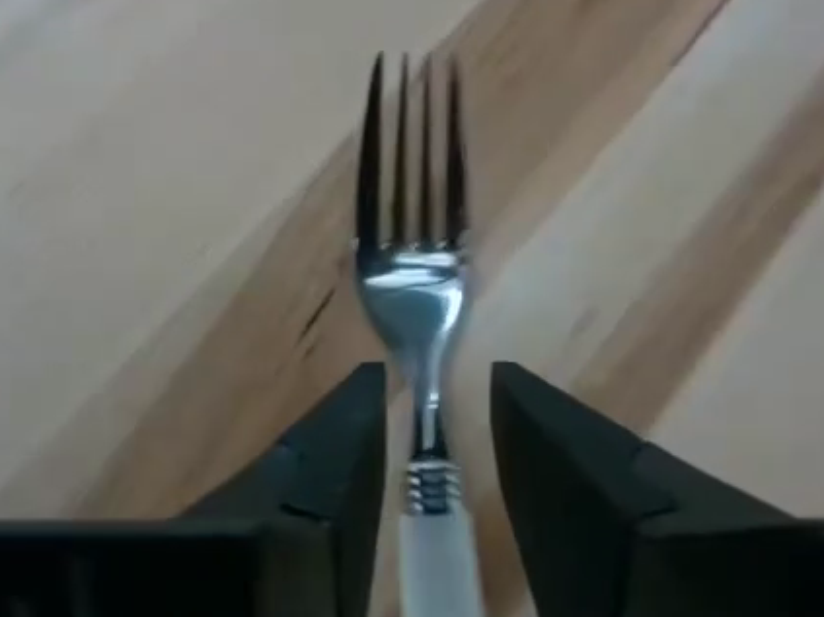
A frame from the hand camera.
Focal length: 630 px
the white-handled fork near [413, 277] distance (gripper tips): 2.7 cm
